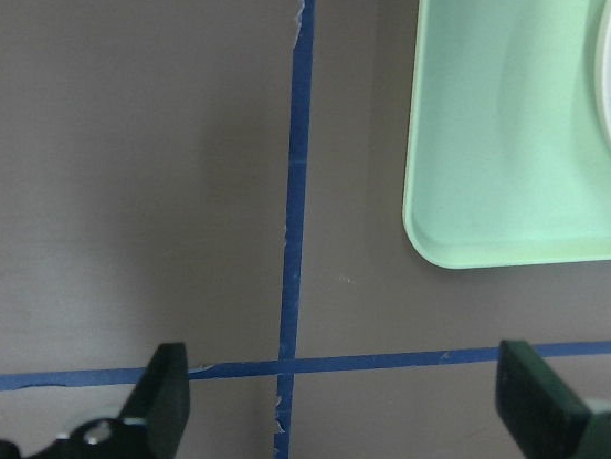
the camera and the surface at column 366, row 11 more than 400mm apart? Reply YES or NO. NO
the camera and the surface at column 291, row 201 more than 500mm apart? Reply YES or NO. NO
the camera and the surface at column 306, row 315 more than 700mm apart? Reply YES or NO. NO
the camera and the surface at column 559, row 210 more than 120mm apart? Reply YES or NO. YES
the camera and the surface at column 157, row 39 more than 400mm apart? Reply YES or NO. NO
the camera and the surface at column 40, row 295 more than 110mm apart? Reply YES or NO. YES
